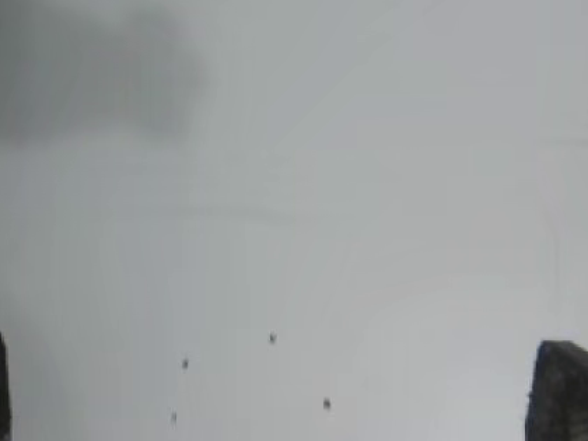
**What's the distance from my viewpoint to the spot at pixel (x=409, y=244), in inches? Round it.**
Roughly 15 inches from the viewpoint.

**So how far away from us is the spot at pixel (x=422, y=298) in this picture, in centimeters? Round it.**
Estimated at 38 centimeters.

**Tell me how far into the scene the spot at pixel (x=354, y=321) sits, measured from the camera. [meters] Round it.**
The camera is 0.38 meters from the spot at pixel (x=354, y=321).

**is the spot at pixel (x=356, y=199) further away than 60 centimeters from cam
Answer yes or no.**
no

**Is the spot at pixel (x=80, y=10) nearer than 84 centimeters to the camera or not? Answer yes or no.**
yes

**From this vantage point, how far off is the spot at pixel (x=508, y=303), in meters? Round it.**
I'd say 0.38 meters.

